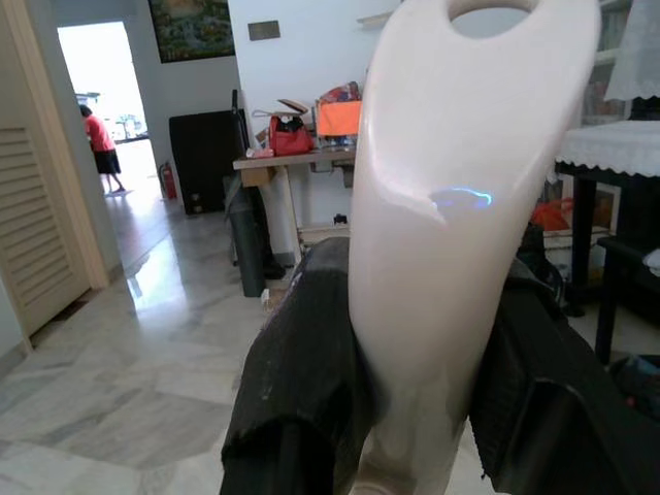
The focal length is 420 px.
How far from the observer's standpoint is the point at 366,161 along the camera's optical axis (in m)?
0.06

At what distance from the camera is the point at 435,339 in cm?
6.1

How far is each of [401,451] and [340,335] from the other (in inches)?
0.99

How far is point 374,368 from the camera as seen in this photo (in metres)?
0.06

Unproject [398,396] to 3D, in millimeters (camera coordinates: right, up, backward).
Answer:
(11, -24, -66)

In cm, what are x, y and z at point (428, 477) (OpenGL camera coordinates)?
(1.9, -4.7, -8.3)

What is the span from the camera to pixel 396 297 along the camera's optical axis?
0.187 feet

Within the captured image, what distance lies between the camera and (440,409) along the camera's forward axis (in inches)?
2.79

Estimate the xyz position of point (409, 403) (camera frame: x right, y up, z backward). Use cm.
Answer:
(1.3, -2.6, -6.7)

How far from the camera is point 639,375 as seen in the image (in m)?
0.96

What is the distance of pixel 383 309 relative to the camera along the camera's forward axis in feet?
0.19

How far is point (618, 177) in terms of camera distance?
4.168 ft

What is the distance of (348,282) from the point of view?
0.07m

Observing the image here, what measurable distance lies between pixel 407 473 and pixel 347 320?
0.03 meters
